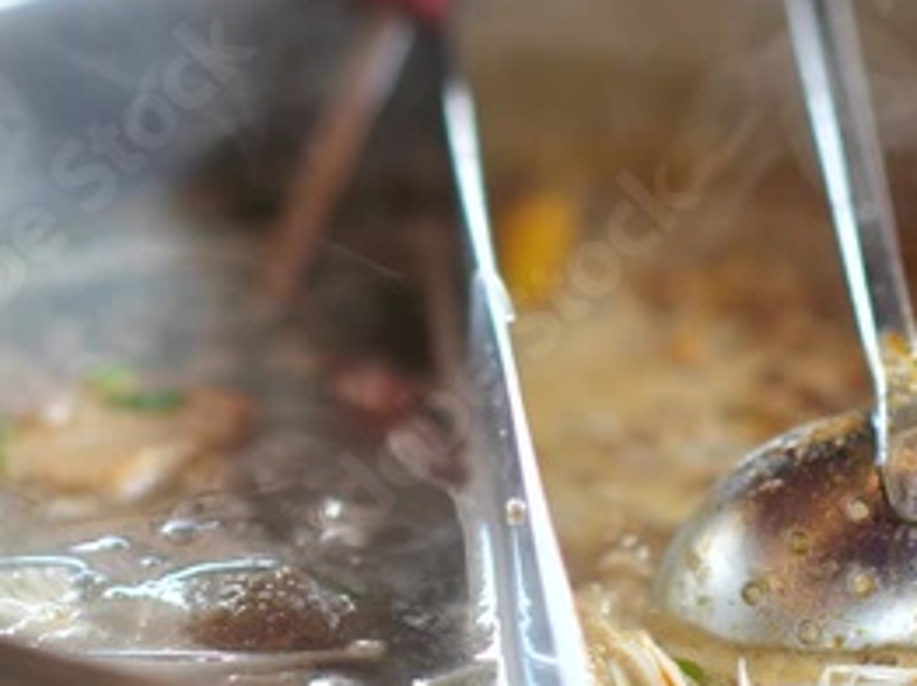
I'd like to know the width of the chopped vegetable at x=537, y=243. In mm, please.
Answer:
17
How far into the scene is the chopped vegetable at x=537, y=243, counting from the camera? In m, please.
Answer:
0.69
